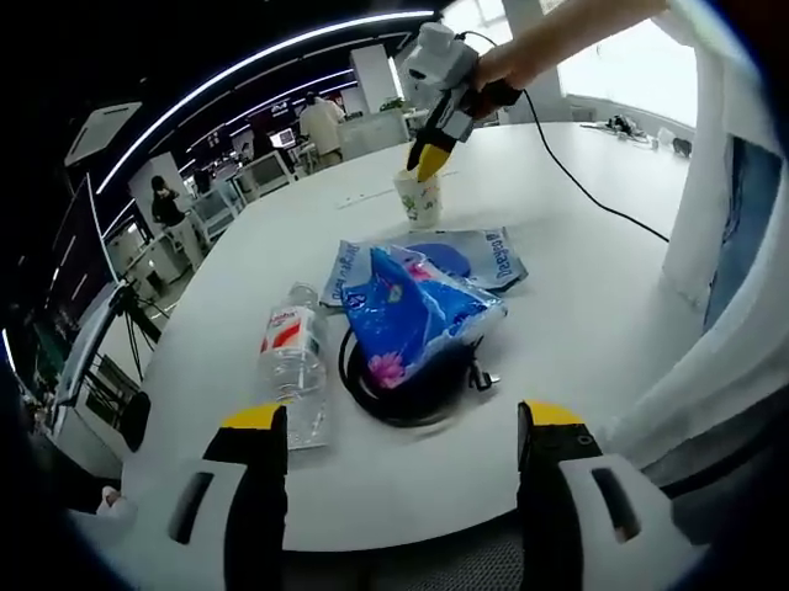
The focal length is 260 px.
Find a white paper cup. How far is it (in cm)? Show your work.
Location: (421, 197)
Edges: (402, 203), (439, 192)
Span in pixels = √((439 − 402)² + (203 − 192)²) = 39 px
Real span ≈ 5.4 cm
Distance from the camera = focal length × real span ÷ span in pixels = 260 × 5.4 ÷ 39 = 36.0 cm
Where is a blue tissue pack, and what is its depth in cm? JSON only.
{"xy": [414, 310], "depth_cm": 19.7}
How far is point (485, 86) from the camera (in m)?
0.232
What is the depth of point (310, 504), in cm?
13.4
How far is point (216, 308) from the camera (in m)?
0.374
